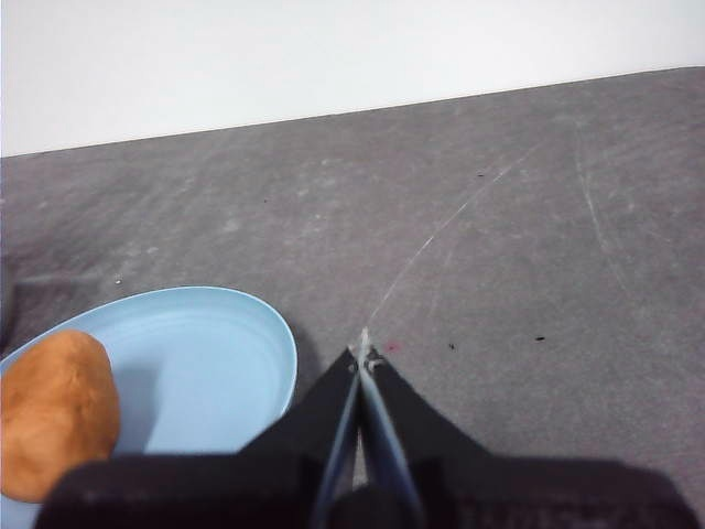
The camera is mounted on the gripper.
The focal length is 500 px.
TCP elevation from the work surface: 12.2 cm
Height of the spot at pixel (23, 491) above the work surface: 2.8 cm
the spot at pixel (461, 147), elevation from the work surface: 0.0 cm
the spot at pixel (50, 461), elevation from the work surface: 4.1 cm
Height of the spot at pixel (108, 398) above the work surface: 3.6 cm
